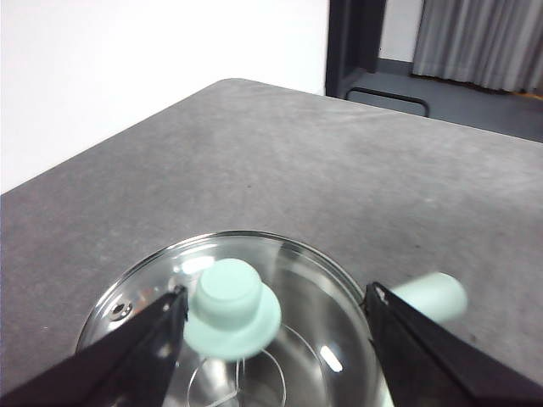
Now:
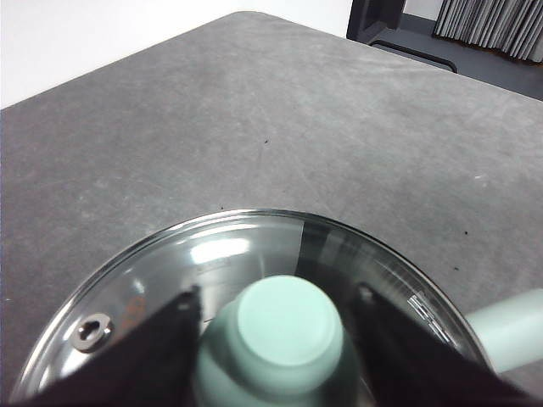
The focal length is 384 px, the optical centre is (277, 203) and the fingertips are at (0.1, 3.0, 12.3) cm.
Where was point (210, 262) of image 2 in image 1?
[197, 272]
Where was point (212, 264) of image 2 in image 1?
[198, 271]
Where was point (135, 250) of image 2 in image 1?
[143, 264]
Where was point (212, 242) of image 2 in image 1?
[197, 258]
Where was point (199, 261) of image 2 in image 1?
[188, 272]
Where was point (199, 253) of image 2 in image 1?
[188, 266]
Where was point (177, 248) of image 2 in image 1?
[172, 262]
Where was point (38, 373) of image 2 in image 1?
[91, 337]
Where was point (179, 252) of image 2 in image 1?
[173, 265]
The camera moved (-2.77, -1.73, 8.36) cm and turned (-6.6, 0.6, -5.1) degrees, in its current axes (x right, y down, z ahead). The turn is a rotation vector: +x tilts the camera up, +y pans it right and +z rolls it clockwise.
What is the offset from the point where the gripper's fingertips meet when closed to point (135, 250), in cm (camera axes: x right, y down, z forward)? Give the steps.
In image 1: (143, 264)
Lens distortion: small
With the camera's turn undone = (143, 264) rotated by (6.6, -0.6, 5.1) degrees = (137, 207)
Parallax in y = 207 - 250 = -43 px
Pixels from centre = 207 - 203 = 4 px
Depth = (focal length · move down - pixels from centre · move ahead) / parallax = (384 · (-1.73) - 4 · 8.36) / (-43) = (-664.32 - 33.44) / (-43) = -697.76 / (-43) = 16.2 cm
Right of the camera = (x - centre x) · depth / focal length = (135 - 277) · 16.2 / 384 = -6.0 cm
Down from the camera = (y - centre y) · depth / focal length = (250 - 203) · 16.2 / 384 = 2.0 cm
From the fingertips = (right, down, depth) - fingertips = (-6.0, 2.0, 16.2) - (0.1, 3.0, 12.3) = (-6.1, -1.0, 3.9) cm
Would the fingertips close on that exact spot? no
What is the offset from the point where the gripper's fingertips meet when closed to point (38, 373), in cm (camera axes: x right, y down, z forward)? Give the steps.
In image 1: (91, 337)
Lens distortion: small
With the camera's turn undone = (91, 337) rotated by (6.6, -0.6, 5.1) degrees = (83, 273)
Parallax in y = 273 - 373 = -100 px
Pixels from centre = 273 - 203 = 70 px
Depth = (focal length · move down - pixels from centre · move ahead) / parallax = (384 · (-1.73) - 70 · 8.36) / (-100) = (-664.32 - 585.2) / (-100) = -1249.52 / (-100) = 12.5 cm
Right of the camera = (x - centre x) · depth / focal length = (38 - 277) · 12.5 / 384 = -7.8 cm
Down from the camera = (y - centre y) · depth / focal length = (373 - 203) · 12.5 / 384 = 5.5 cm
From the fingertips = (right, down, depth) - fingertips = (-7.8, 5.5, 12.5) - (0.1, 3.0, 12.3) = (-7.9, 2.5, 0.2) cm
Would the fingertips close on that exact spot? no
